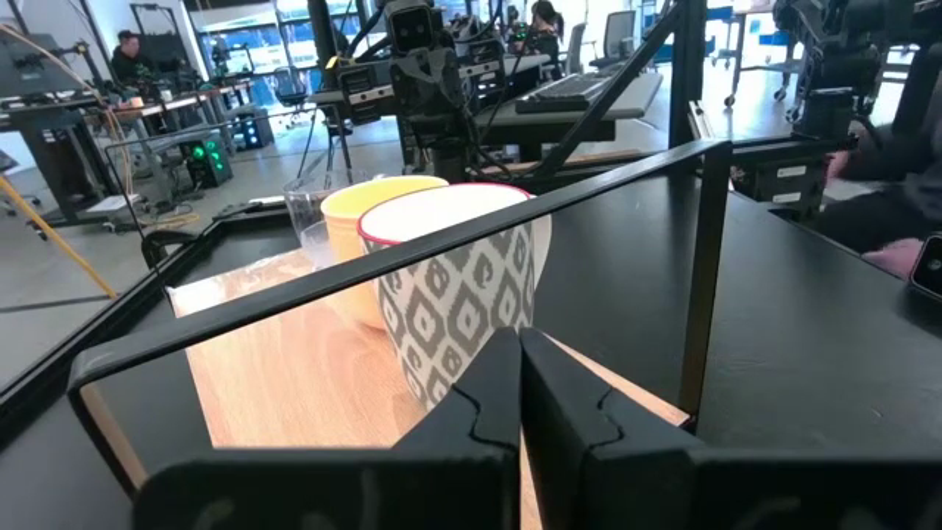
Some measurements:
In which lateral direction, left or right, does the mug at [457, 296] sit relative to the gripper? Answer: left
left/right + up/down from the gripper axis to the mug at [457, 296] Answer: 0.7 inches to the left; 1.0 inches down
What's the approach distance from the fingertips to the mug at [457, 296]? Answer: 3.7 inches
